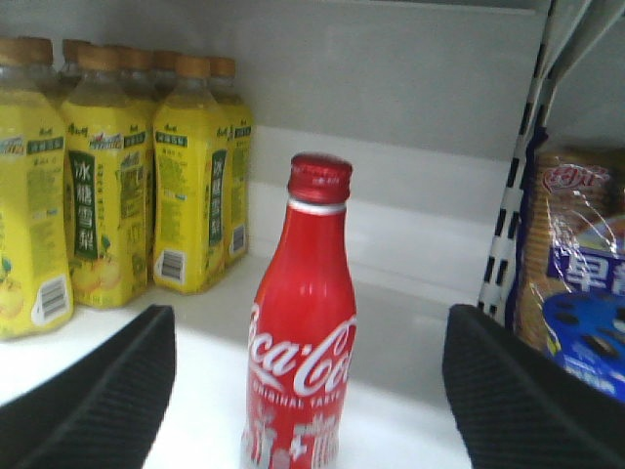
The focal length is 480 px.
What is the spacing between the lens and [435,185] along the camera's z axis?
0.490 meters

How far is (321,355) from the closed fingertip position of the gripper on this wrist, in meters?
0.109

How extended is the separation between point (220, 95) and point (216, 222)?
0.442ft

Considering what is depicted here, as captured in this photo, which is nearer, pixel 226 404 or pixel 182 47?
pixel 226 404

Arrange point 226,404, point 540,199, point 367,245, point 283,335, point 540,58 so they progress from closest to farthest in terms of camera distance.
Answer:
point 283,335
point 226,404
point 540,199
point 540,58
point 367,245

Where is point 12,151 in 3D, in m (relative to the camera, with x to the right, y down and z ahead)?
(-0.203, -0.045, 0.327)

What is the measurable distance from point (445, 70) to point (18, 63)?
35.4 centimetres

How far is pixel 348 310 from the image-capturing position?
9.10 inches

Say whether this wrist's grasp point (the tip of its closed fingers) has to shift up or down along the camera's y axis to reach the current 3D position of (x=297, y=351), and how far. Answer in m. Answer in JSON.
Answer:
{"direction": "down", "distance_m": 0.031}

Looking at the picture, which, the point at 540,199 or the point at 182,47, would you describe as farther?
the point at 182,47

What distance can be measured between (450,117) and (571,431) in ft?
1.420

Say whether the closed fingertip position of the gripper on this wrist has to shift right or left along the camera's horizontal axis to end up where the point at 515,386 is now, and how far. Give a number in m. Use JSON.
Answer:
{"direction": "right", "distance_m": 0.035}

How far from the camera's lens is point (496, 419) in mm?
93

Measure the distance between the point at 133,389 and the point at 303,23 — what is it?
1.535 ft

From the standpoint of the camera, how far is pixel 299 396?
229 mm

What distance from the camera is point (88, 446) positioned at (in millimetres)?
74

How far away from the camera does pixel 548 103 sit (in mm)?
421

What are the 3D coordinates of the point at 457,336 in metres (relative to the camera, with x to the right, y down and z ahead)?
(0.033, 0.027, 0.111)

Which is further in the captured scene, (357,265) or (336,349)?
(357,265)

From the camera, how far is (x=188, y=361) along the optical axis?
1.281ft

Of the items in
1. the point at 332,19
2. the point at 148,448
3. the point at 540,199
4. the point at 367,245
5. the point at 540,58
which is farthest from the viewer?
the point at 367,245

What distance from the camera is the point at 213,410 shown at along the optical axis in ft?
1.115

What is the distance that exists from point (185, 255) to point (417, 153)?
0.818 ft

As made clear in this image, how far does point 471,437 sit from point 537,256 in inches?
12.33

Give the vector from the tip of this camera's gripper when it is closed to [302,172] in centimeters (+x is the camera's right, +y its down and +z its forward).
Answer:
(-0.5, -5.0, 8.8)

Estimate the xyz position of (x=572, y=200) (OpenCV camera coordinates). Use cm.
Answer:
(19.7, -1.4, 37.4)

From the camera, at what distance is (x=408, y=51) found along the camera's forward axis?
46.9cm
